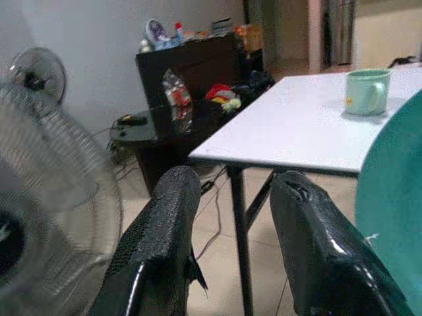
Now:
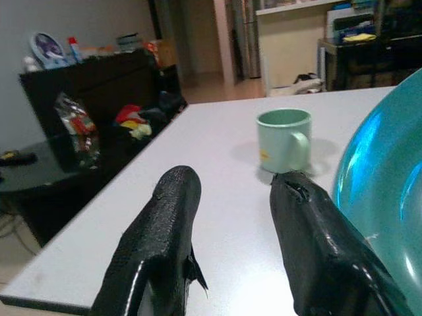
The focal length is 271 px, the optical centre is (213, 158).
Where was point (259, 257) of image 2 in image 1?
[338, 156]
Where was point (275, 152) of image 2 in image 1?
[358, 99]
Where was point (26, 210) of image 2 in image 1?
[141, 158]
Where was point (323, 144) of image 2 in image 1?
[403, 101]
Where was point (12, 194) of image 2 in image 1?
[133, 143]
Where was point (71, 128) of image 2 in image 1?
[172, 99]
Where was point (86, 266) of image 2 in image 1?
[219, 156]
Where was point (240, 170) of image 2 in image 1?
[326, 115]
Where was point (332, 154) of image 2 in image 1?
hidden
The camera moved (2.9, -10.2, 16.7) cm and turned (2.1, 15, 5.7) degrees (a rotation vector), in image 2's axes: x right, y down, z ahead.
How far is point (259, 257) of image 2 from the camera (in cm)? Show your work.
Match in image 1: (338, 156)
Lens distortion: small
Without the rotation = (338, 156) rotated by (-2.1, -15, -5.7) degrees = (259, 158)
Shift in y = 158 - 257 = -99 px
Pixels from centre = 158 - 158 = 0 px
Depth = (focal length × move down - pixels from centre × move ahead) / shift = (271 × (-10.2) - 0 × 16.7) / (-99) = (-2764.2 - 0) / (-99) = -2764.2 / (-99) = 27.9 cm
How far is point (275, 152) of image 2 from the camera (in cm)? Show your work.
Match in image 1: (358, 99)
Lens distortion: small
Without the rotation = (358, 99) rotated by (-2.1, -15, -5.7) degrees = (270, 105)
Shift in y = 105 - 152 = -47 px
Pixels from centre = 105 - 158 = -53 px
Depth = (focal length × move down - pixels from centre × move ahead) / shift = (271 × (-10.2) - (-53) × 16.7) / (-47) = (-2764.2 - (-885.1)) / (-47) = -1879.1 / (-47) = 40.0 cm
